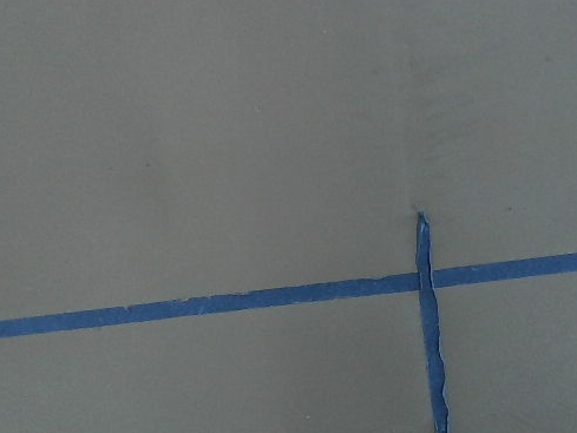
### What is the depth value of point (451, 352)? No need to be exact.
It's roughly 12 in from the lens.

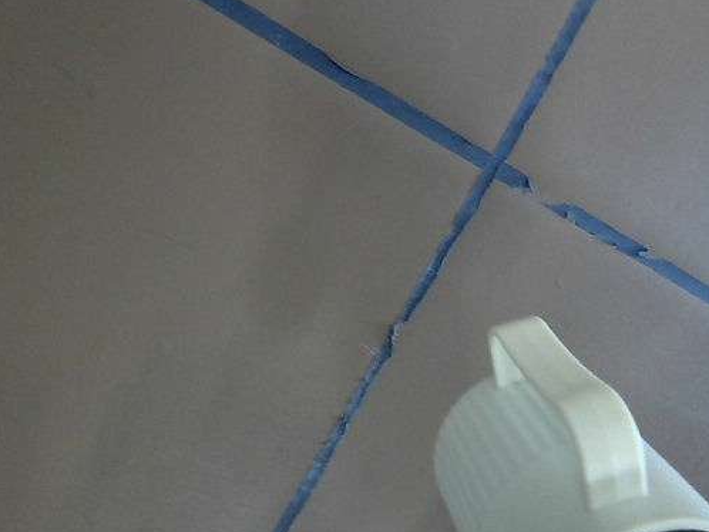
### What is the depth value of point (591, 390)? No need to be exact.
It's roughly 9 in from the lens.

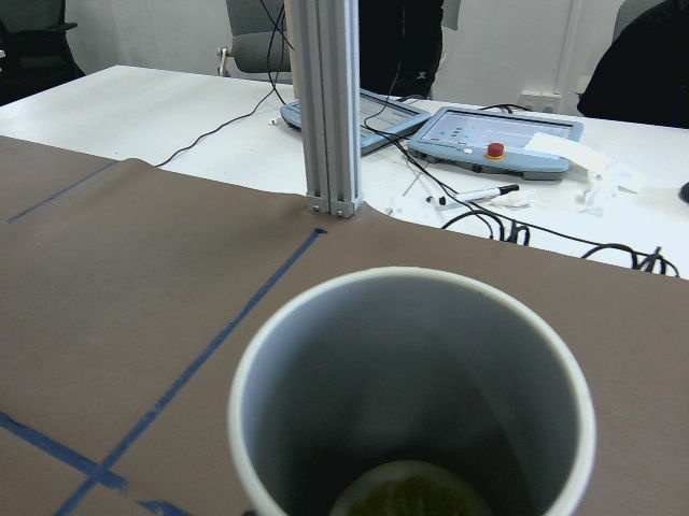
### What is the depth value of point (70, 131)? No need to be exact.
It's roughly 46 in from the lens.

